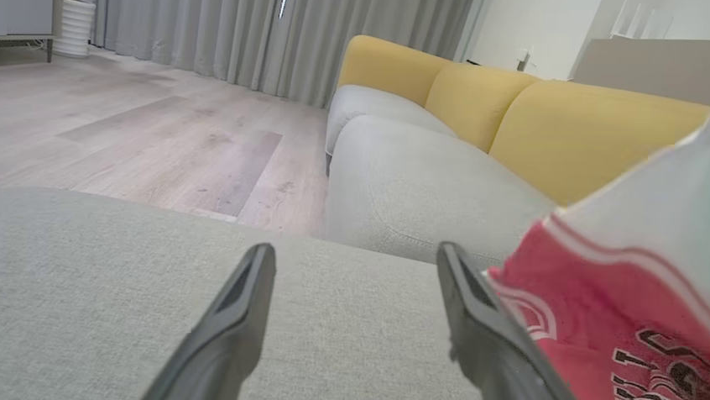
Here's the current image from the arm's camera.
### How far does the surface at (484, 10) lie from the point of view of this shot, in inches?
Approx. 121.8 in.

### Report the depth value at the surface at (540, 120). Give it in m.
Approx. 1.395 m.

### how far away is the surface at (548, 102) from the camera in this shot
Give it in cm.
Approx. 139.5 cm.

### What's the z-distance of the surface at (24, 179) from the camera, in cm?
Approx. 111.1 cm.

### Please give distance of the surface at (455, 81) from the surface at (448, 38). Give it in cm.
Approx. 141.7 cm.

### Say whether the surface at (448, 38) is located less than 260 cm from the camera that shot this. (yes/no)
No.

